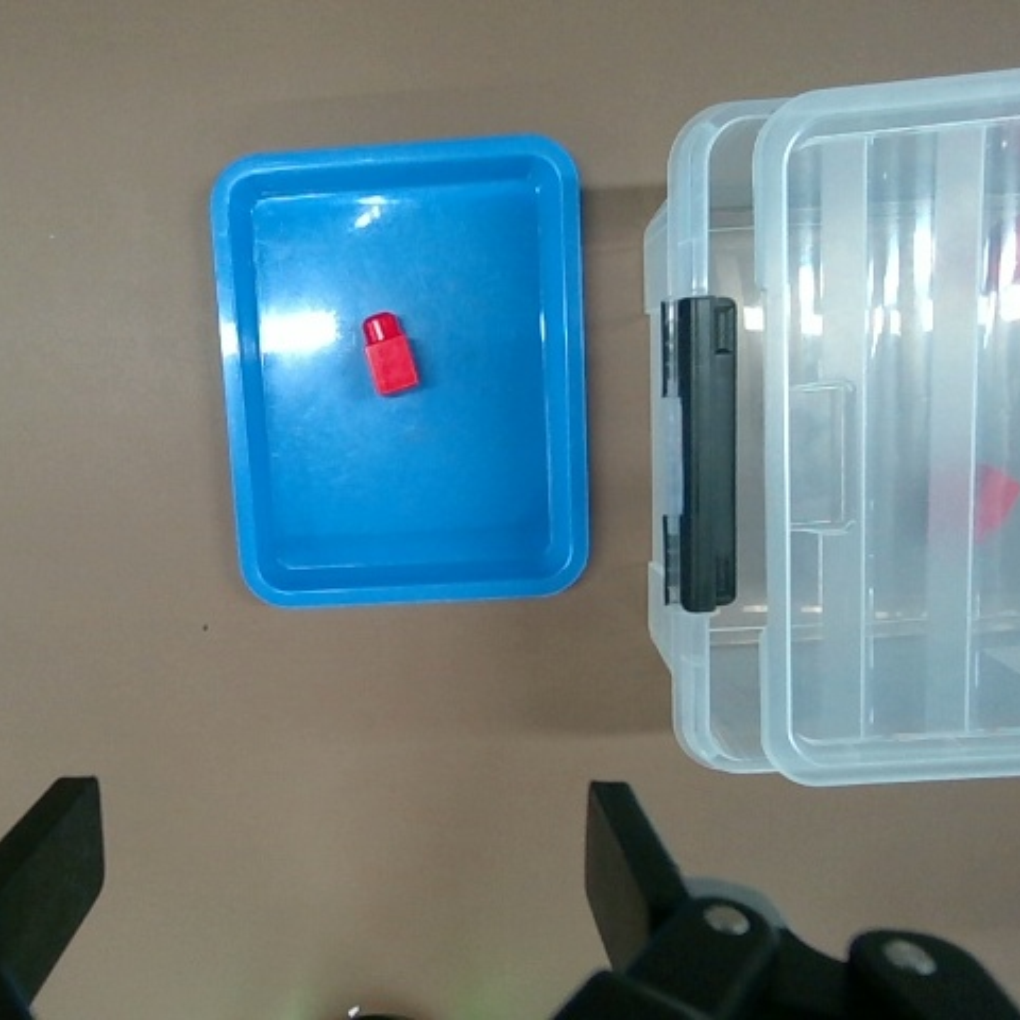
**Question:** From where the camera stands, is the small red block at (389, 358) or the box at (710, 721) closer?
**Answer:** The box

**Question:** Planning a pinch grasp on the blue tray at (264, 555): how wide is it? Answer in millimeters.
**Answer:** Roughly 269 mm

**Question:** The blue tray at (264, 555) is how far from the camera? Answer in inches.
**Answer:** Roughly 25.1 in

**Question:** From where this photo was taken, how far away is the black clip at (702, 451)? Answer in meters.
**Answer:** Roughly 0.464 m

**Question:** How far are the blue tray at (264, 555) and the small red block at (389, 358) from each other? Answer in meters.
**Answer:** Roughly 0.179 m

